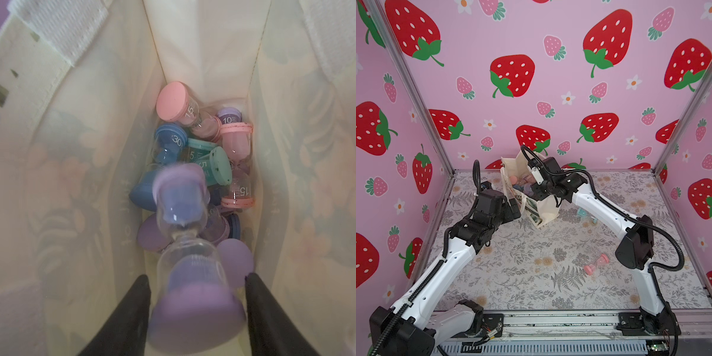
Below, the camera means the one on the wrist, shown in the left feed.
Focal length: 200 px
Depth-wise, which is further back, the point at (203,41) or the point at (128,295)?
The point at (203,41)
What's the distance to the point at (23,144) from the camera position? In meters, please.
0.096 m
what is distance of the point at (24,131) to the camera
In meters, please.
0.096 m
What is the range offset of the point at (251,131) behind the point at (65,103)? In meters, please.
0.126 m
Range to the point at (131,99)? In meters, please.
0.178 m
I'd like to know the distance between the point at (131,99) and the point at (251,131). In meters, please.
0.145 m
